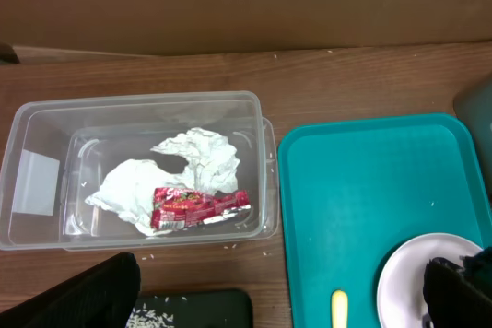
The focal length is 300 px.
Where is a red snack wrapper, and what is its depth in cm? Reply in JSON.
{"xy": [186, 208], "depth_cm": 41.5}
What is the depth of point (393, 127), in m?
0.481
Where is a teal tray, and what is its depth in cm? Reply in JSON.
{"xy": [380, 179], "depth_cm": 46.2}
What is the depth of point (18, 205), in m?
0.372
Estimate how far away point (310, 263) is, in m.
0.430
